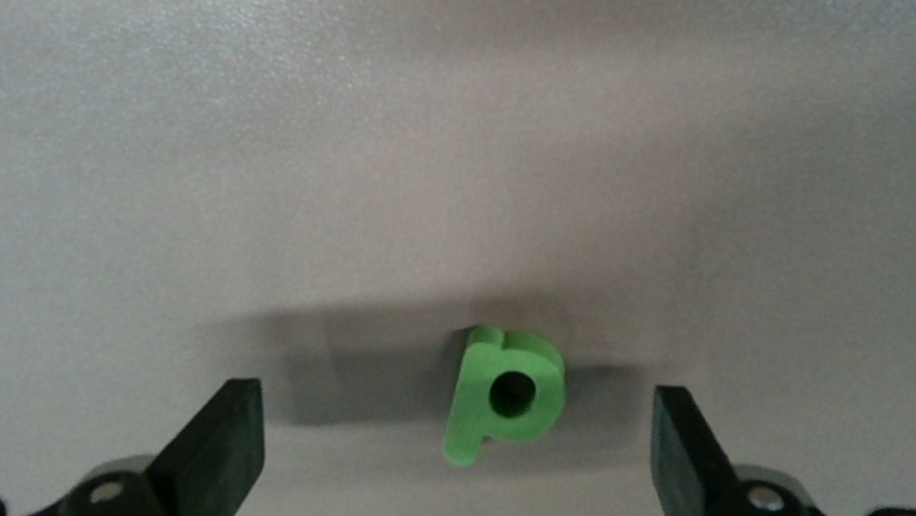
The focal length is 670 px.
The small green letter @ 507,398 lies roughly 1.8 centimeters from the fingertips.
